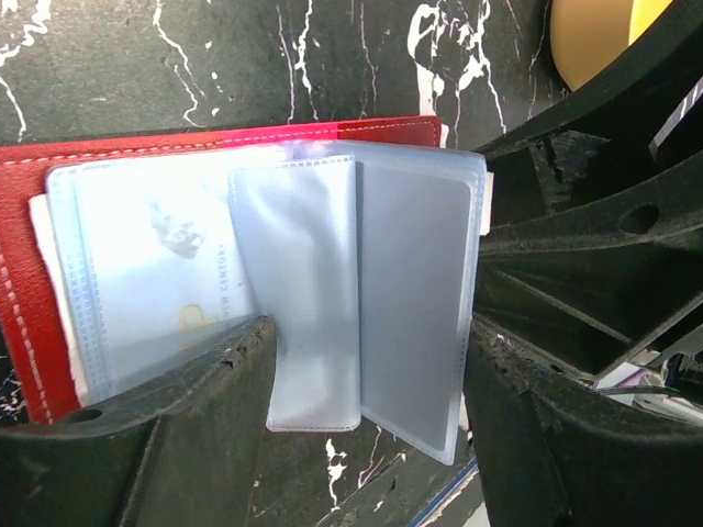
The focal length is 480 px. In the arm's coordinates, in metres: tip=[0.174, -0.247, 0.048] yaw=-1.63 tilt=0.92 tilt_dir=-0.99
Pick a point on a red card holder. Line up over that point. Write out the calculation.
Red card holder: at (1, 172)
Where the gripper would land: (365, 324)
Gap right in the image ≈ -0.075 m
Gap up in the image ≈ 0.054 m
Image right, in the arm's axes = (cos(yaw), sin(yaw)) = (cos(-1.63), sin(-1.63)) = (-0.059, -0.998)
Image up, in the arm's axes = (-sin(yaw), cos(yaw)) = (0.998, -0.059)
Move = gap right × image right + gap up × image up = -0.075 × (-0.059, -0.998) + 0.054 × (0.998, -0.059) = (0.058, 0.072) m
Target = tip + move = (0.174, -0.247) + (0.058, 0.072) = (0.232, -0.175) m
Distance to move = √(0.058² + 0.072²) = 0.092 m
Lined up to begin with (within 0.02 m)? 0.092 ≥ 0.02, so no
